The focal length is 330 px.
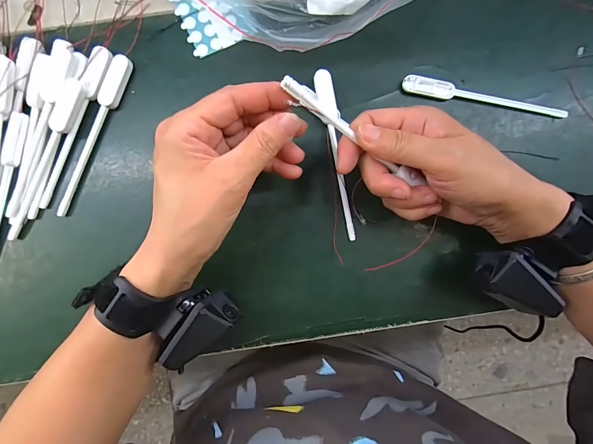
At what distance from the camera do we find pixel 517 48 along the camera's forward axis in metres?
0.288

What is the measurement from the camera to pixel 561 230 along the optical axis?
219 millimetres

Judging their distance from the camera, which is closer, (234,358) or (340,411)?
(340,411)

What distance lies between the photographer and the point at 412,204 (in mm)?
230

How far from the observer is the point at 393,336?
0.450 meters

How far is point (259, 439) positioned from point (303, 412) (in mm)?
46

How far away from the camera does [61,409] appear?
0.225 metres

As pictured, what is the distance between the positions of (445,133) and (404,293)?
143mm

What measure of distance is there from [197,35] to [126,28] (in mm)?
61

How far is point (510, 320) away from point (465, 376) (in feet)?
0.724

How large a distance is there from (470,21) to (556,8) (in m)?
0.080

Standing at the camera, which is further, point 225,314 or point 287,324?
point 287,324

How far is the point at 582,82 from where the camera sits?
0.286 metres

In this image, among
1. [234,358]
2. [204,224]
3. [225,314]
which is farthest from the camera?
[234,358]

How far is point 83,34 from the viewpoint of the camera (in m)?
0.281

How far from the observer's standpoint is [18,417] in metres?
0.228

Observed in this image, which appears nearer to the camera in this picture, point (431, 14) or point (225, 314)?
point (225, 314)

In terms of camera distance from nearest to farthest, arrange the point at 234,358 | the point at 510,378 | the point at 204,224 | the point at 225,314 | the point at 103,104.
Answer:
1. the point at 204,224
2. the point at 225,314
3. the point at 103,104
4. the point at 234,358
5. the point at 510,378

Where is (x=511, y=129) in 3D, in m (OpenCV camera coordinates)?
(0.189, -0.081, 0.286)

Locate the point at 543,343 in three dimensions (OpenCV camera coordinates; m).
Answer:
(0.781, 0.384, 1.028)

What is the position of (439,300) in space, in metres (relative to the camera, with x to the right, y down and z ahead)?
(0.126, 0.069, 0.287)

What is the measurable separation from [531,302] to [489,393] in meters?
1.028

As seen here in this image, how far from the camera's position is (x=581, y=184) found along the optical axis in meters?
0.285
